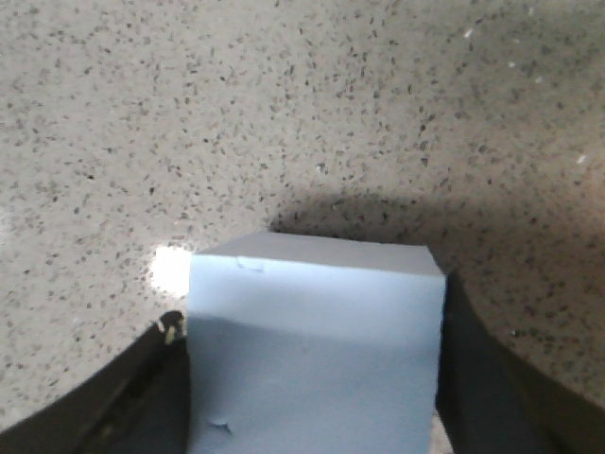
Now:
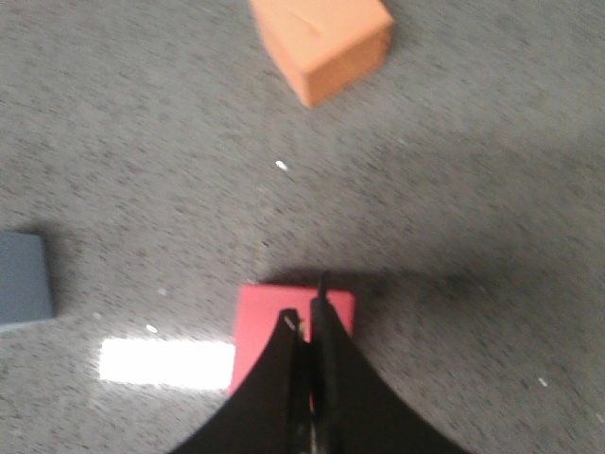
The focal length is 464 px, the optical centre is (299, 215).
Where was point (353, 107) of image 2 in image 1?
out of view
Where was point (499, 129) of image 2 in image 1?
out of view
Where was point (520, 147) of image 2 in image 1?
out of view
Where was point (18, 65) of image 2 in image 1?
[126, 114]
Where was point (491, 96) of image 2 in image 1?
out of view
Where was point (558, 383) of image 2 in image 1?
out of view
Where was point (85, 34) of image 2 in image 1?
[257, 68]
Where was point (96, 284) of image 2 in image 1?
out of view
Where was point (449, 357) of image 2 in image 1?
out of view
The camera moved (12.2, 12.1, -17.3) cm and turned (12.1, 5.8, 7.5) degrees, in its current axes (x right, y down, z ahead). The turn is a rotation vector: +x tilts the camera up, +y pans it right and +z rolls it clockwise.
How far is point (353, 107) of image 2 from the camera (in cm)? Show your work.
Match in image 1: out of view, so can't triangulate
Estimated depth ≈ 32.6 cm
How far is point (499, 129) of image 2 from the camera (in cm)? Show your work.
Match in image 1: out of view, so can't triangulate
Estimated depth ≈ 31.6 cm
